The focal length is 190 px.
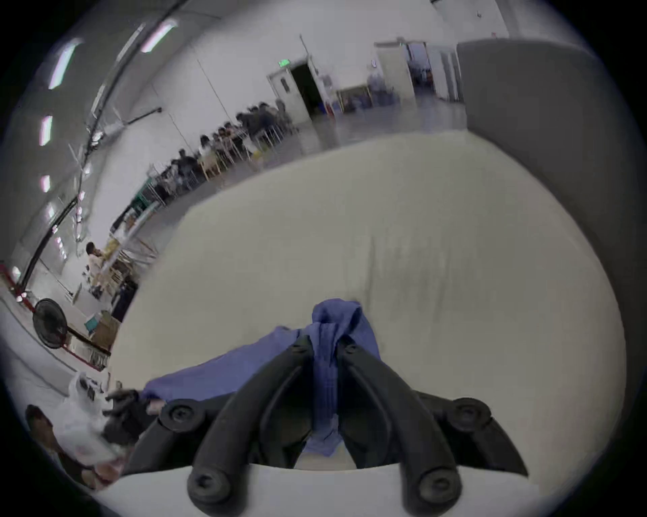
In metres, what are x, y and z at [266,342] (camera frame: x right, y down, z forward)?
(-0.111, 0.163, 0.343)

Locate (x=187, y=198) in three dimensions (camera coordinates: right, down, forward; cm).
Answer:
(-391.1, -174.7, 446.4)

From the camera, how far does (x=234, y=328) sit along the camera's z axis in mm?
396

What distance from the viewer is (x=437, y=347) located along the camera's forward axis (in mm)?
242

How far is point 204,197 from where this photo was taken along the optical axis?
351.7 centimetres

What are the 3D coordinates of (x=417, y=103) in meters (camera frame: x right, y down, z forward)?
(2.707, -4.489, 3.887)

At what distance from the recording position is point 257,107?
3.80m

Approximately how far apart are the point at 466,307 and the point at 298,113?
285.23 inches

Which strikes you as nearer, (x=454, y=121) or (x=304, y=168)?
(x=304, y=168)

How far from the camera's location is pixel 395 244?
0.39 meters

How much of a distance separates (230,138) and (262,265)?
513.0 centimetres

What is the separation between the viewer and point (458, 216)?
0.38 metres

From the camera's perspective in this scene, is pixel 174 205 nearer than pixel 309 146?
No

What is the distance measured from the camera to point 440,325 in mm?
260

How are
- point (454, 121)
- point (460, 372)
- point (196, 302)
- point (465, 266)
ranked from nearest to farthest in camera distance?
point (460, 372) < point (465, 266) < point (196, 302) < point (454, 121)

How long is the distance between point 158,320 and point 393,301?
2.622 ft

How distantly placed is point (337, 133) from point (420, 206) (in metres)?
3.66

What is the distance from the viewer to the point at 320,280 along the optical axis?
0.40 metres

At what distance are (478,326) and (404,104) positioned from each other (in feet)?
21.04

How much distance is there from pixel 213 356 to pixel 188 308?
23.2cm

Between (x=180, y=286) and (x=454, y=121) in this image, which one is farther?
(x=454, y=121)

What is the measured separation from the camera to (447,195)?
0.43m

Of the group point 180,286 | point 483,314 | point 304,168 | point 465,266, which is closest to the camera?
point 483,314
